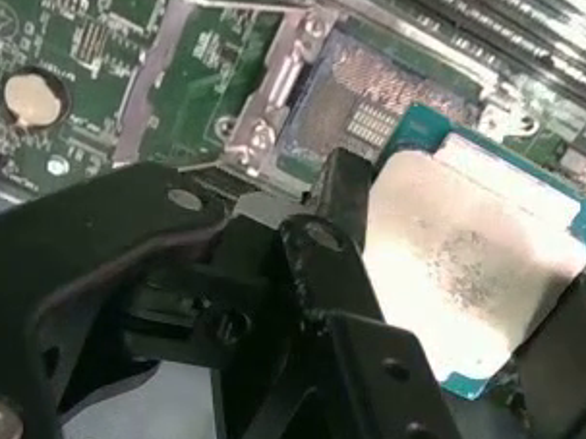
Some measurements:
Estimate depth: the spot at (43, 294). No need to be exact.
8 cm.
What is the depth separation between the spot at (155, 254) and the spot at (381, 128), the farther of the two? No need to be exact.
Estimated 19 cm.
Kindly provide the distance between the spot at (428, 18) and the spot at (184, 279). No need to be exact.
My estimate is 19 cm.
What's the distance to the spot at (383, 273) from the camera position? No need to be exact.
The spot at (383, 273) sits about 14 cm away.
